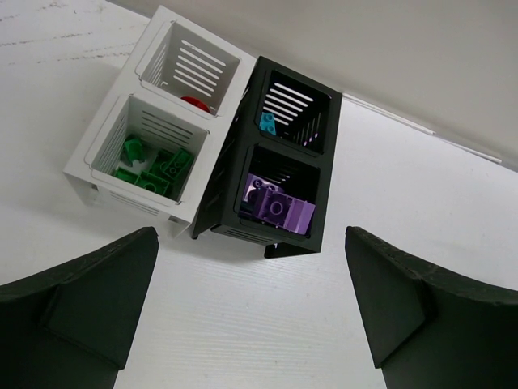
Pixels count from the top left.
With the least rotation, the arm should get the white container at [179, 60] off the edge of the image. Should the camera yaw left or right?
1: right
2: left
1: right
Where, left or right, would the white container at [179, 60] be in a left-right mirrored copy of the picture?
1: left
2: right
2: right
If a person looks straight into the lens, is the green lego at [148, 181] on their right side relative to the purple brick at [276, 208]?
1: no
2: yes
2: yes
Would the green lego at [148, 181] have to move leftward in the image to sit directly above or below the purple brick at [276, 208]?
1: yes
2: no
2: no
